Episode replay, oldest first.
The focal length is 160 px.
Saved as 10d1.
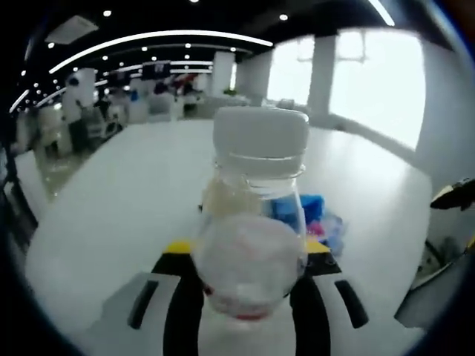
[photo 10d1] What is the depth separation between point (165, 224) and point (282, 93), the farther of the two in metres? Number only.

3.50

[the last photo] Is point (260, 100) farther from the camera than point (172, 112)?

Yes.

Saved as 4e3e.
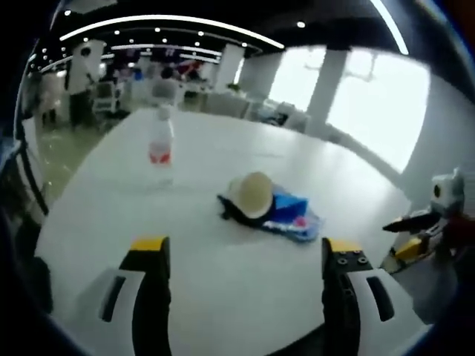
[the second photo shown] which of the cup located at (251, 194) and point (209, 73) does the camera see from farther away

point (209, 73)

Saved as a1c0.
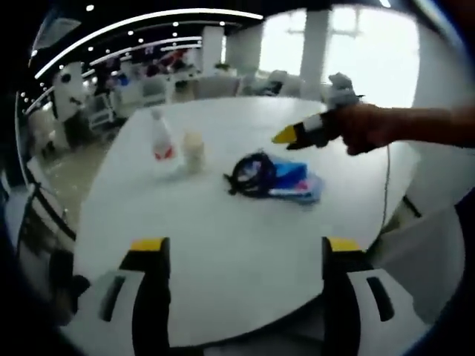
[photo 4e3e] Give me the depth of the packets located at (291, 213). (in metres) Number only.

0.32

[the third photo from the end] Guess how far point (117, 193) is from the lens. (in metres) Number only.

0.26

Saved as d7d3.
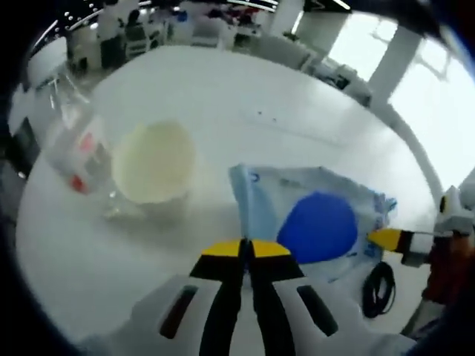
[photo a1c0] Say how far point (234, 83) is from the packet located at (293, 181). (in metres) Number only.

1.39

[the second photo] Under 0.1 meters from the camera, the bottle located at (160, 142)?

No.

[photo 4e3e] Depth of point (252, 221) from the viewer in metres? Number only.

0.30

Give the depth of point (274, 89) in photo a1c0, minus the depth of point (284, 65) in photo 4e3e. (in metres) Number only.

-1.25

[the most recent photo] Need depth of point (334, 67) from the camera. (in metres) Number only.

2.15

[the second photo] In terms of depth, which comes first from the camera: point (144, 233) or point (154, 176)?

point (144, 233)

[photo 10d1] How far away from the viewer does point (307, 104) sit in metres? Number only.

2.86

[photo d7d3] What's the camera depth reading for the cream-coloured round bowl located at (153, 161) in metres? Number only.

0.10

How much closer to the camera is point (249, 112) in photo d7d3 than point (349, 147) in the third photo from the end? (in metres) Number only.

1.87

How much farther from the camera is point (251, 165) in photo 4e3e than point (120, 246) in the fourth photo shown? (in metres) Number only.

0.41

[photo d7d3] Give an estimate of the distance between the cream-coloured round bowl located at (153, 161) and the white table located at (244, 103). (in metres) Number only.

0.27

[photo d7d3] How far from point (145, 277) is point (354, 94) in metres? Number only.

2.33

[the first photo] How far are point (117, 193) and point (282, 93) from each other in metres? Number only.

4.29

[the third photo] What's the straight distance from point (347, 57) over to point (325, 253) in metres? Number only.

2.98

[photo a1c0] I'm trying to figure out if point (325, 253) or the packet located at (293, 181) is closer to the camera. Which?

point (325, 253)

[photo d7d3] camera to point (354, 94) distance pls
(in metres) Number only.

1.46

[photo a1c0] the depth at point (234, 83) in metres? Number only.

1.38

